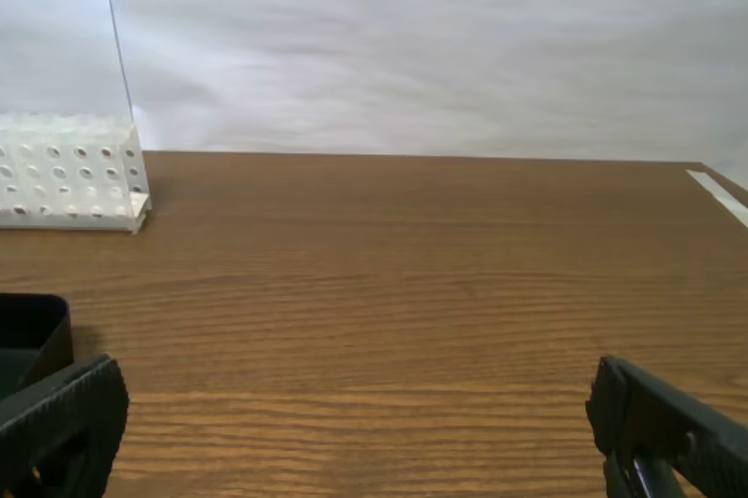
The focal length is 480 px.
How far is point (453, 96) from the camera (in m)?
0.60
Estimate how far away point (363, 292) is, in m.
0.40
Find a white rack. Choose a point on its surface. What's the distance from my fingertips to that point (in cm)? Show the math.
Where the fingertips would meet: at (357, 385), depth ≈ 9.9 cm
White rack: at (9, 168), depth ≈ 41.5 cm
Ahead = object depth - fingertip depth = 41.5 - 9.9 = 31.6 cm
Right of the fingertips ≈ -30.0 cm
Down from the fingertips ≈ -9.0 cm
Total distance = sqrt(ahead^2 + right^2 + down^2) = sqrt(31.6^2 + (-30.0)^2 + (-9.0)^2) = 44.5 cm
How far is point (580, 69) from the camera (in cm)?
59.3
